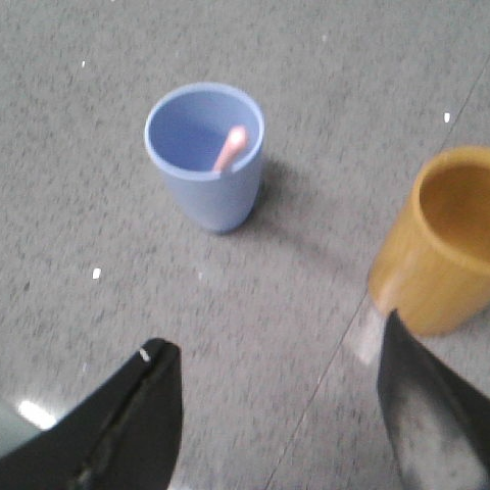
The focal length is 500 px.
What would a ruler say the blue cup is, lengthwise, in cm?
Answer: approximately 10.5cm
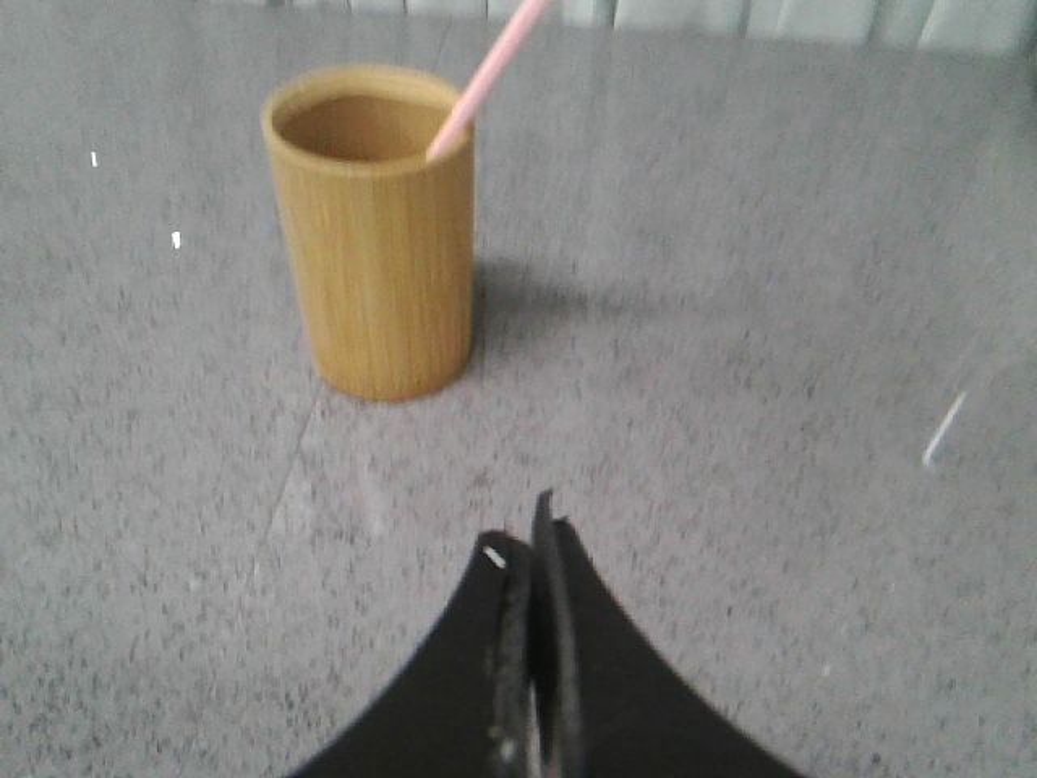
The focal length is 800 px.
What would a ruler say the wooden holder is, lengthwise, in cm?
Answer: approximately 14.4cm
